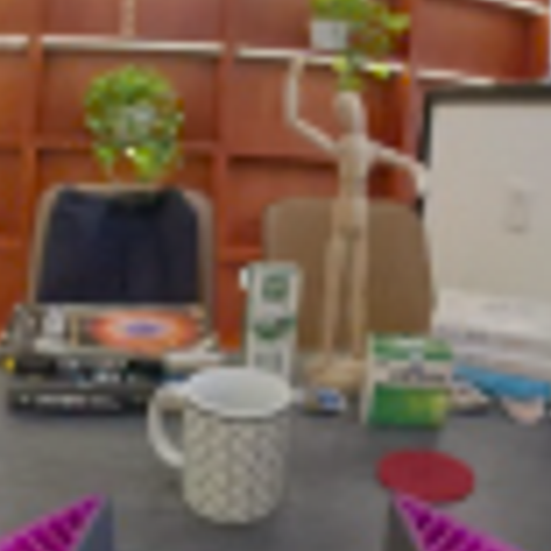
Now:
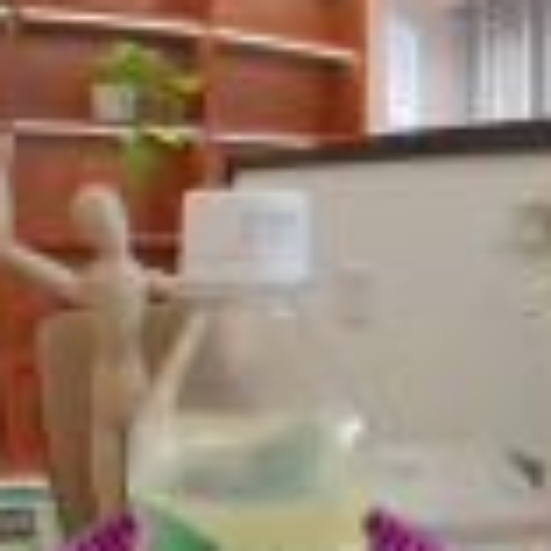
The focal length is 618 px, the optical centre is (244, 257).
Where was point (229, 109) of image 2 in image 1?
[432, 48]
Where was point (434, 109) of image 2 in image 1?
out of view
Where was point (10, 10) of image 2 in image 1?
out of view
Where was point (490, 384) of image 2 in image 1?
out of view
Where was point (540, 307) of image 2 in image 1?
out of view
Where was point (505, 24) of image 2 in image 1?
out of view
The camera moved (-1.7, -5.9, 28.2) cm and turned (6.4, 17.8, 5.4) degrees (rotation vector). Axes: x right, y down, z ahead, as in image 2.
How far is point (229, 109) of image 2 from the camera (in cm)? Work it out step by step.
Same point in image 1: (432, 48)
Lens distortion: too large to triangulate
Depth ≈ 267.7 cm
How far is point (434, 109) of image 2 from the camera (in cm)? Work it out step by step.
Same point in image 1: out of view, so can't triangulate
Depth ≈ 297.4 cm
